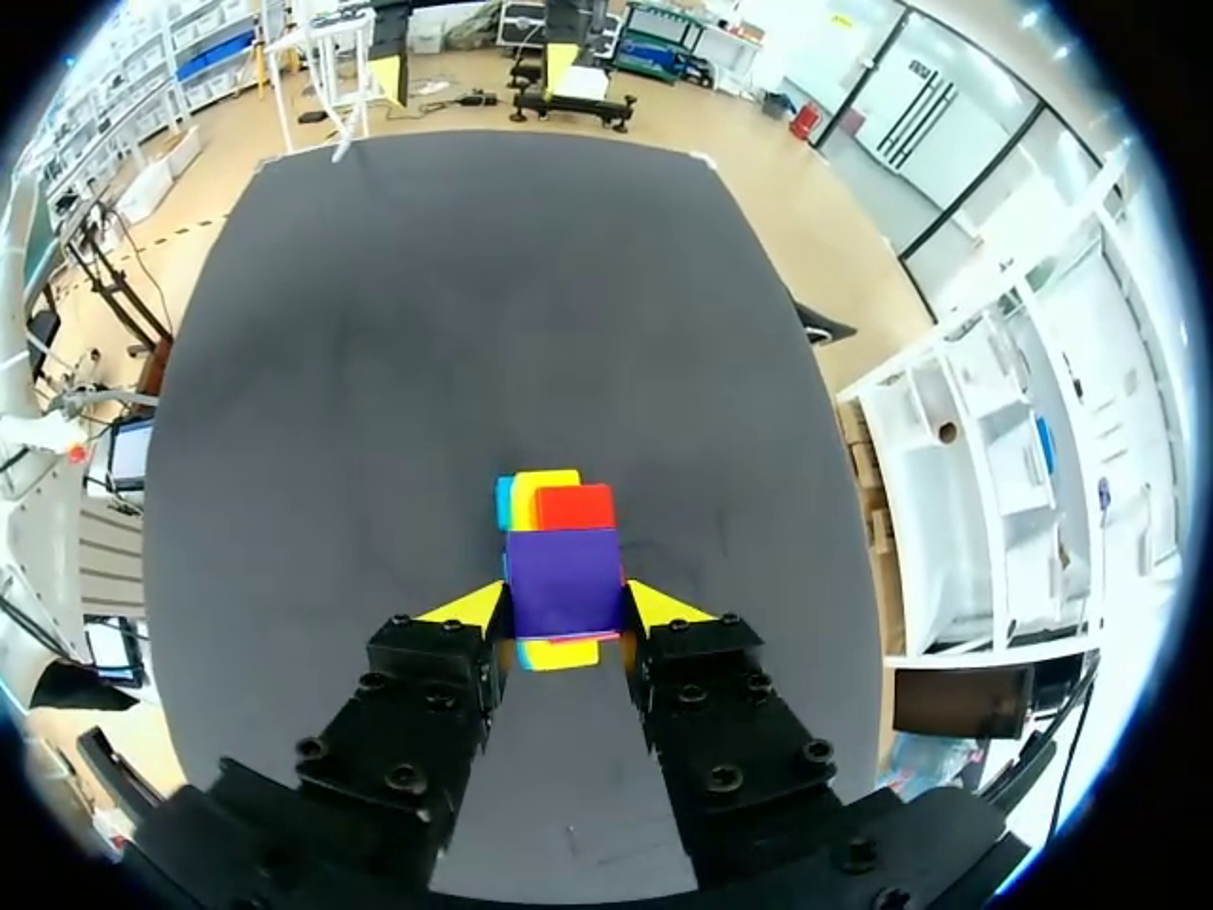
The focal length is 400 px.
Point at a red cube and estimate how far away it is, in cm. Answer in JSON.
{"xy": [561, 507], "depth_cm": 15.2}
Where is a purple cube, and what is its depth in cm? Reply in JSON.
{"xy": [565, 573], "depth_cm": 11.6}
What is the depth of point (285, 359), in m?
0.26
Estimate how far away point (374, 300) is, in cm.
29.4
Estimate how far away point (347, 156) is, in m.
0.35
